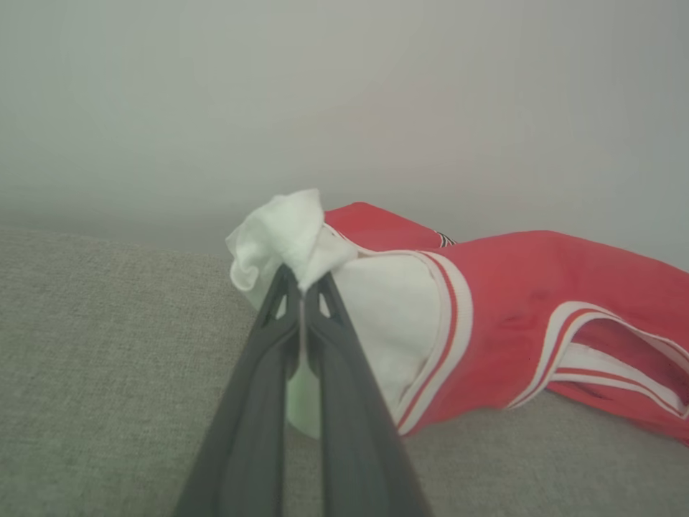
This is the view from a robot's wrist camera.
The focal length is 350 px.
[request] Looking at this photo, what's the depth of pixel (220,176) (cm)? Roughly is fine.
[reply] I'd say 31cm.
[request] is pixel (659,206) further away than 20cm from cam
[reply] yes
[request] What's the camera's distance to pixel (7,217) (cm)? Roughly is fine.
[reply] The camera is 33cm from pixel (7,217).
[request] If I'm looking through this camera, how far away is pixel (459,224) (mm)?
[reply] Close to 357mm.
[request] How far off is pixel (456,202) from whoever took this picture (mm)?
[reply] I'd say 341mm.
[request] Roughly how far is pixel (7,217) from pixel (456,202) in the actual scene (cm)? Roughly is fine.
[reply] About 47cm.
